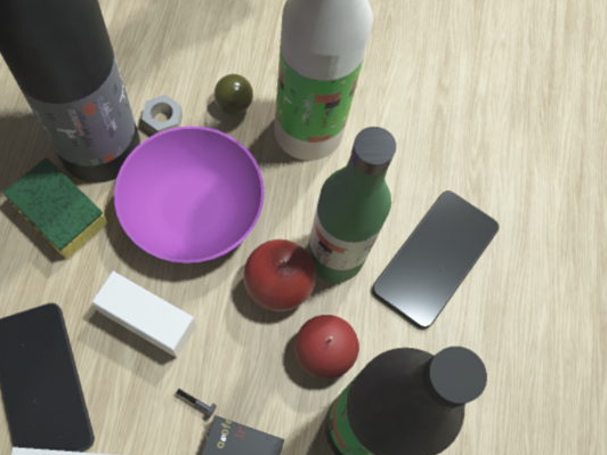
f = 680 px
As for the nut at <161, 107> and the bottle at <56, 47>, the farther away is the nut.
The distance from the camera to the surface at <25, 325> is 64.0 centimeters.
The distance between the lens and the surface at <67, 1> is 49.0 centimeters.
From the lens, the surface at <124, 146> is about 67.7 centimeters away.
